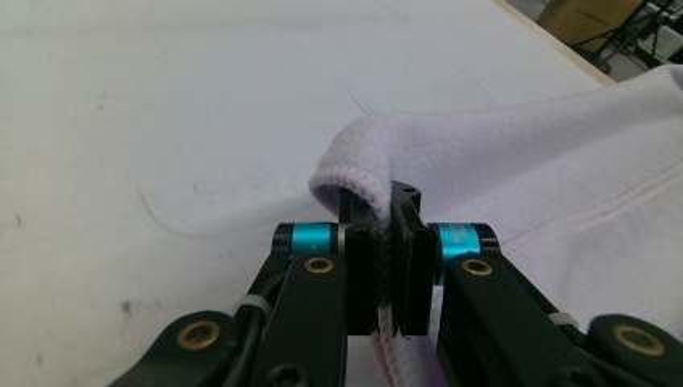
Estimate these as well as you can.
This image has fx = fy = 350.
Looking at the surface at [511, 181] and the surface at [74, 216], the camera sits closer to the surface at [74, 216].
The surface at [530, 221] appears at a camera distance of 204 millimeters.
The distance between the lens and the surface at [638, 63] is 2394 millimeters.
